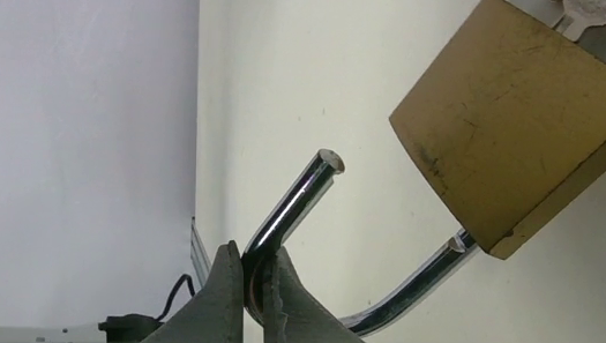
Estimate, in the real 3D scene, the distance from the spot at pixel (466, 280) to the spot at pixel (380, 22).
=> about 5.0 inches
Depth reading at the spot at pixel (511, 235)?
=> about 5.0 inches
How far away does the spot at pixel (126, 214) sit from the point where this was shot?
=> about 31.9 inches
